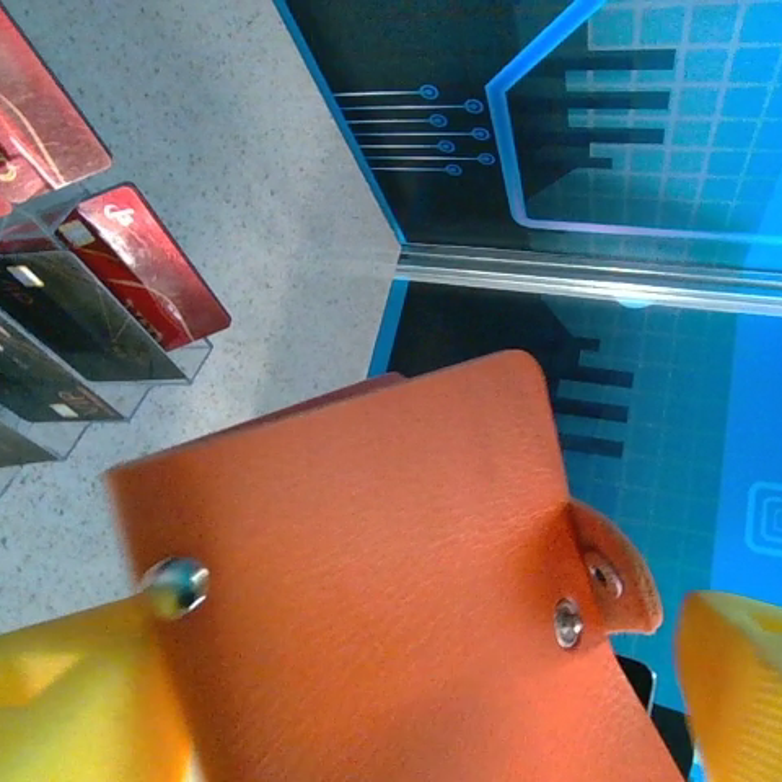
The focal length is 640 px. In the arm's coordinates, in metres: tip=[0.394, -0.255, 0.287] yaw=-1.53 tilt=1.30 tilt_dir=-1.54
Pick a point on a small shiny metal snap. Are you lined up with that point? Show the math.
Small shiny metal snap: at (569, 626)
Spot straight below the gripper: (445, 623)
Offset right in the image: about 0.013 m
Offset up in the image: about -0.009 m
Image right, in the arm's axes = (cos(yaw), sin(yaw)) = (cos(-1.53), sin(-1.53)) = (0.041, -0.999)
Image up, in the arm's axes = (-sin(yaw), cos(yaw)) = (0.999, 0.041)
Move = offset right * image right + offset up * image up = 0.013 * (0.041, -0.999) + (-0.009) * (0.999, 0.041) = (-0.008, -0.013) m
Target = tip + move = (0.394, -0.255) + (-0.008, -0.013) = (0.386, -0.268) m
Distance to move = sqrt((-0.008)^2 + (-0.013)^2) = 0.015 m
Lined up (within 0.02 m)? 0.015 < 0.02, so yes
